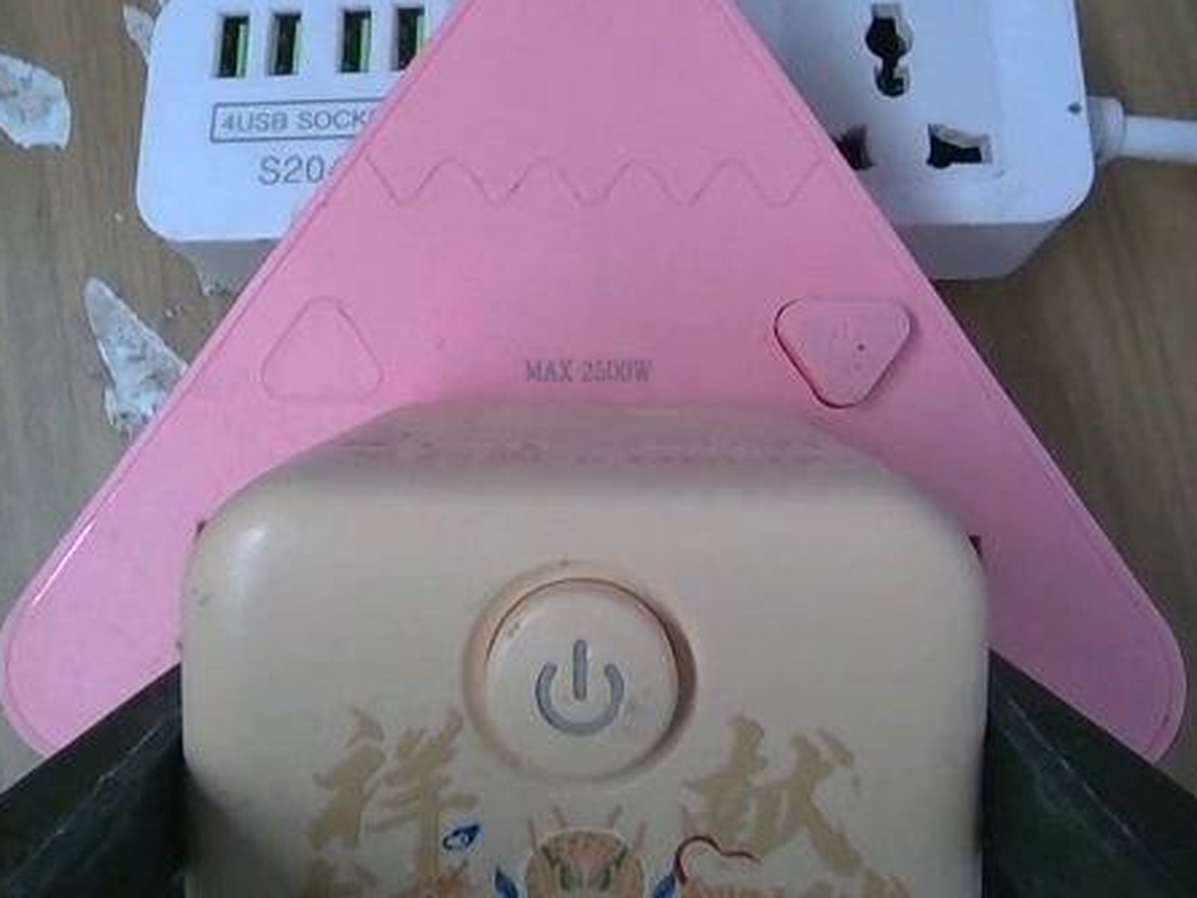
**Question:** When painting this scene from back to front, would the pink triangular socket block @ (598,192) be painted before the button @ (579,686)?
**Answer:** yes

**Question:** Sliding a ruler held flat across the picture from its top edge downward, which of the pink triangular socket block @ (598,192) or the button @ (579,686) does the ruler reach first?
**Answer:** the pink triangular socket block

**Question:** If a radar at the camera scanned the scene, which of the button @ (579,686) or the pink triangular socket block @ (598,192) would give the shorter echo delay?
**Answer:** the button

